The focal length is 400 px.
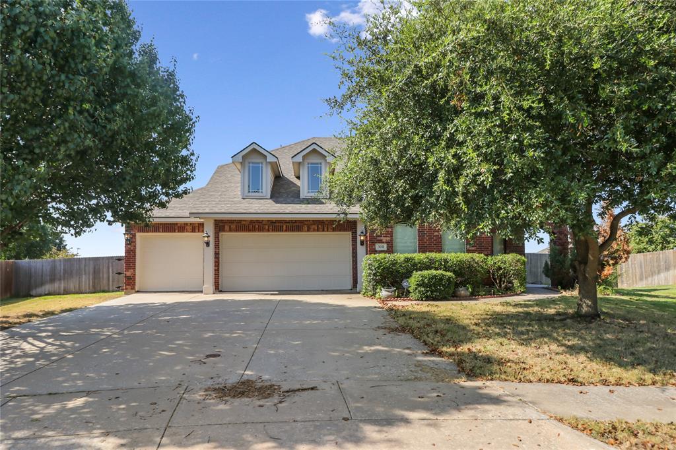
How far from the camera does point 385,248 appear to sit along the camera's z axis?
14.1 m

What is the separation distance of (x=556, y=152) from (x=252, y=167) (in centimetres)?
1141

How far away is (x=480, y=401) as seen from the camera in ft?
13.7

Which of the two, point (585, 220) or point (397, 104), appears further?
point (397, 104)

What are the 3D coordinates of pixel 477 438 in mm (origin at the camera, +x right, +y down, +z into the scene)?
(1183, 1810, 3377)

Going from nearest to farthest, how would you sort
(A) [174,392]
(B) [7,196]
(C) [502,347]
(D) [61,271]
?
(A) [174,392], (B) [7,196], (C) [502,347], (D) [61,271]

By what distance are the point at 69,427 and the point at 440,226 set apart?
308 inches

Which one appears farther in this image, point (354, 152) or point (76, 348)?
point (354, 152)

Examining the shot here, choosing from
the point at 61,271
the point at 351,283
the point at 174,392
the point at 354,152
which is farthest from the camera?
the point at 61,271

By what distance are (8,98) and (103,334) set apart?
14.1 feet

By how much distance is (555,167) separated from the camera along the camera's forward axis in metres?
5.36

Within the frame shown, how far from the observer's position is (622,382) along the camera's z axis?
4957mm

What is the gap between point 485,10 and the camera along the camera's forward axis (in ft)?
18.7

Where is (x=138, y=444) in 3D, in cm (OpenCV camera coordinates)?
(-164, 181, 328)

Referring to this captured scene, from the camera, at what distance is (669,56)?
17.0 feet

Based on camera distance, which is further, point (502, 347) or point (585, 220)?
point (502, 347)

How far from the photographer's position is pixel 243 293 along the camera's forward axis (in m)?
13.8

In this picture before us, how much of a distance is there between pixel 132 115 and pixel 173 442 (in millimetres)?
5992

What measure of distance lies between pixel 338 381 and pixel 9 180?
207 inches

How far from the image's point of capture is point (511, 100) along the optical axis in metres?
5.26

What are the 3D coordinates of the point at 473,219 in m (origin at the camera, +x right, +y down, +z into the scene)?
(1.93, -0.08, 5.70)

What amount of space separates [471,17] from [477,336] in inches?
205

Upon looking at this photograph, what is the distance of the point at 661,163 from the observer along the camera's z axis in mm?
5195
